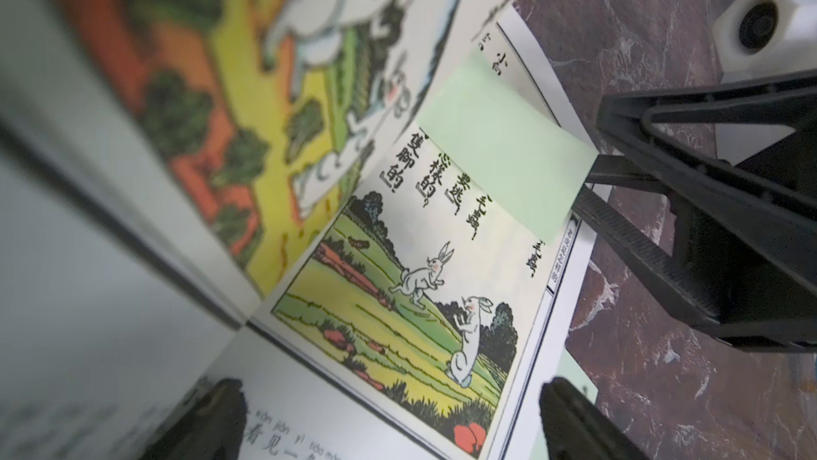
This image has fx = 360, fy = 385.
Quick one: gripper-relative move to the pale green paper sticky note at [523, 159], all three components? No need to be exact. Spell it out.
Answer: Six centimetres right / two centimetres up / nine centimetres forward.
